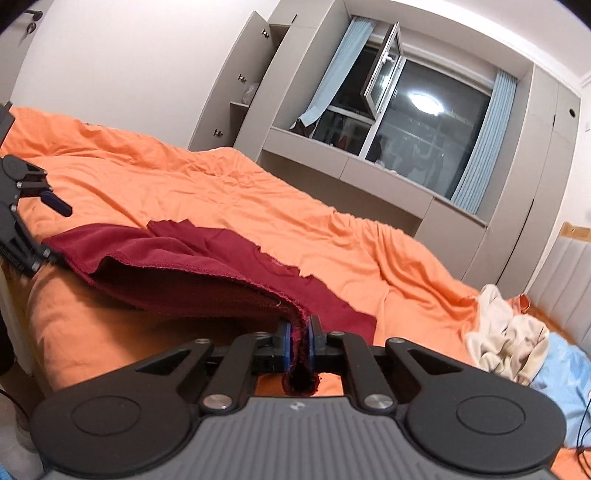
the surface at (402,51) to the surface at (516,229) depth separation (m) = 0.48
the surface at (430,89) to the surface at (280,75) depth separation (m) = 0.30
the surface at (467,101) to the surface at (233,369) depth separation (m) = 2.08
